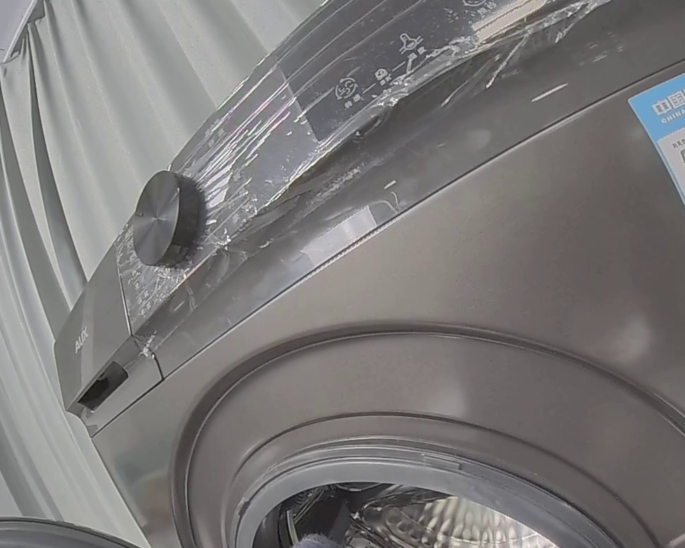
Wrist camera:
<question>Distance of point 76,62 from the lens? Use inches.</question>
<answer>47.2</answer>
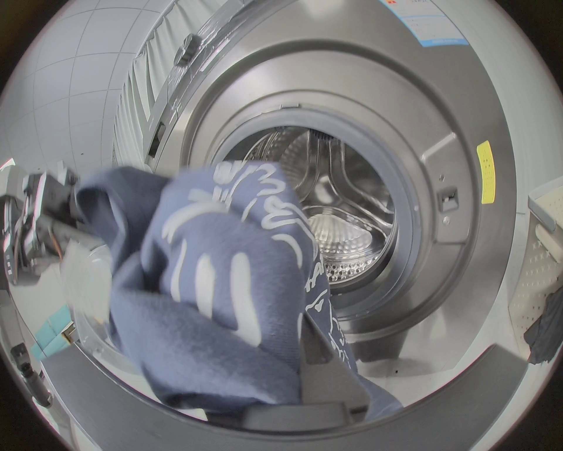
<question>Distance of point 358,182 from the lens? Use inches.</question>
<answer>15.6</answer>
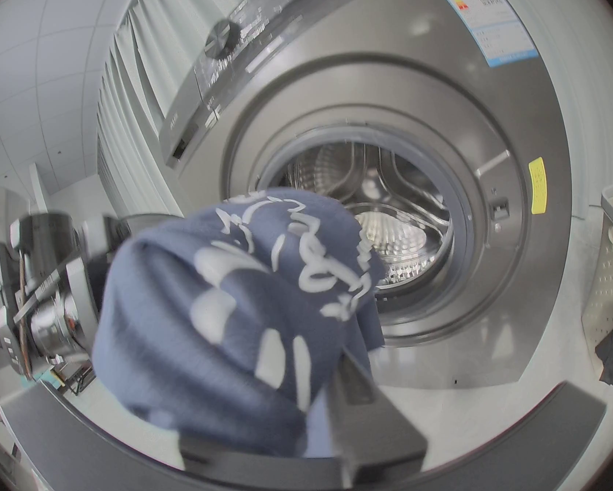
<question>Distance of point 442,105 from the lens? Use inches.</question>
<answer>5.0</answer>
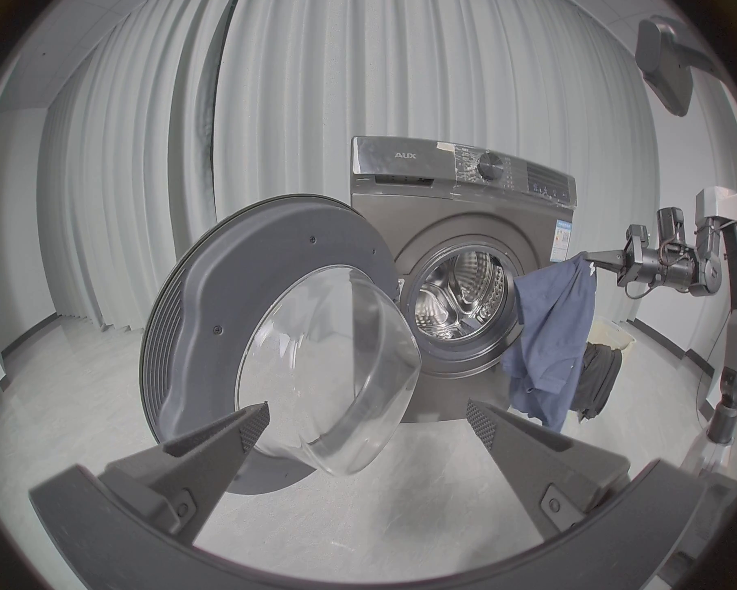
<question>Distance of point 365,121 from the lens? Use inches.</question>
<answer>31.9</answer>
